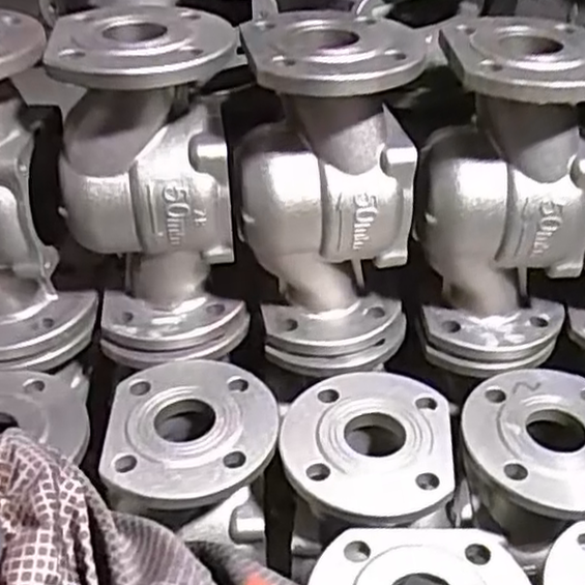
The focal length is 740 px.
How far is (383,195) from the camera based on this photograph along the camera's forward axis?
62.6 centimetres

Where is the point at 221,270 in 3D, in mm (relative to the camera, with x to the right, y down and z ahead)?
(-74, -22, 776)

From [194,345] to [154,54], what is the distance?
272 millimetres

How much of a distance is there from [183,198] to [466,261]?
0.255 metres

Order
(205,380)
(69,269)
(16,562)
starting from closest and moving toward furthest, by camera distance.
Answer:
(16,562) → (205,380) → (69,269)

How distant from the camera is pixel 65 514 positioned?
0.256 metres

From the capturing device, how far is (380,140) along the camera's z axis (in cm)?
62.1

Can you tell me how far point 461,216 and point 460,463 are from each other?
26.1cm

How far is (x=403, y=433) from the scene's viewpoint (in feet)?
2.087

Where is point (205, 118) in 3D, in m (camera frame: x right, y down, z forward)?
(-0.075, -0.152, 0.656)

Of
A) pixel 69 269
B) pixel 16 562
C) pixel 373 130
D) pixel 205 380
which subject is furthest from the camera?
pixel 69 269

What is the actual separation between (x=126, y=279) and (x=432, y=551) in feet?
1.322

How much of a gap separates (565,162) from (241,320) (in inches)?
13.19

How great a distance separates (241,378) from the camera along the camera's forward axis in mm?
690

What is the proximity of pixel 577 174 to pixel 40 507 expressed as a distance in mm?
509

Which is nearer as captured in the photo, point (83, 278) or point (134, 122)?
point (134, 122)

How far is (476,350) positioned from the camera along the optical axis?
694 mm

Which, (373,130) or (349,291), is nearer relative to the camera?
(373,130)

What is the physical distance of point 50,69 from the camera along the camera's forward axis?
563 millimetres

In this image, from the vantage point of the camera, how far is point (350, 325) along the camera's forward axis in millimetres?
720

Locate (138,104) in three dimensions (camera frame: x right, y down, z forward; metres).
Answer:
(-0.119, -0.146, 0.584)

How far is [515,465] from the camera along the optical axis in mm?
604

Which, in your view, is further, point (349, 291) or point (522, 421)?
point (349, 291)
